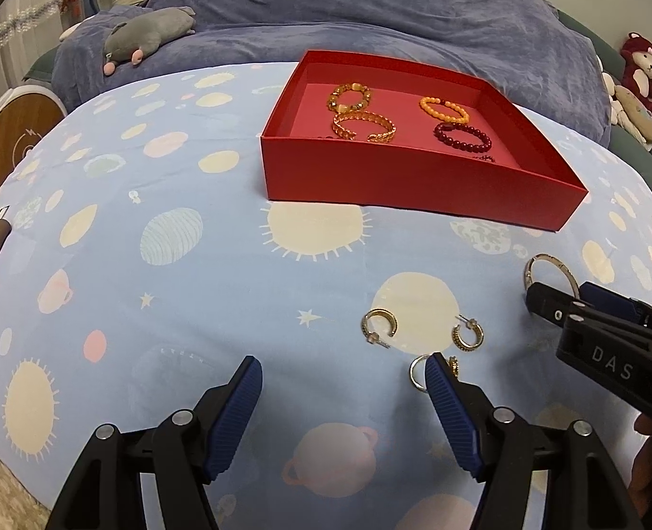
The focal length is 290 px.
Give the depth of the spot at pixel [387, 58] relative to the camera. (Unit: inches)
11.6 inches.
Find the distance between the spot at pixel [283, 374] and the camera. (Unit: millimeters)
128 millimeters.
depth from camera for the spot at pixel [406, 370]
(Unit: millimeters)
130 millimeters.
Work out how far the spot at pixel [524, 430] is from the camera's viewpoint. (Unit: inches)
2.3 inches.
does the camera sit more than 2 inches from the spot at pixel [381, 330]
Yes.
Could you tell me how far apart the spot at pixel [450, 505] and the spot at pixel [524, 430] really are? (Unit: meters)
0.069 meters.
